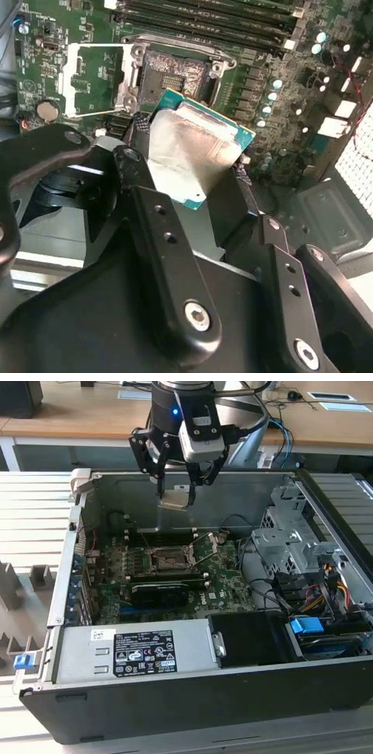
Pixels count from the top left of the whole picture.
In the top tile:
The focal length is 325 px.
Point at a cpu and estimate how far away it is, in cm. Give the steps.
Location: (195, 158)
Endpoints: (149, 131), (222, 170)
Span in the image = √((222 - 149)² + (170 - 131)²) = 83 px
True span ≈ 3.9 cm
Depth = focal length · true span / span in the image = 325 · 3.9 / 83 = 15.3 cm
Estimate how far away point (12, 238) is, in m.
0.062
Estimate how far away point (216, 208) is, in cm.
14.6
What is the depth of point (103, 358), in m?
0.054
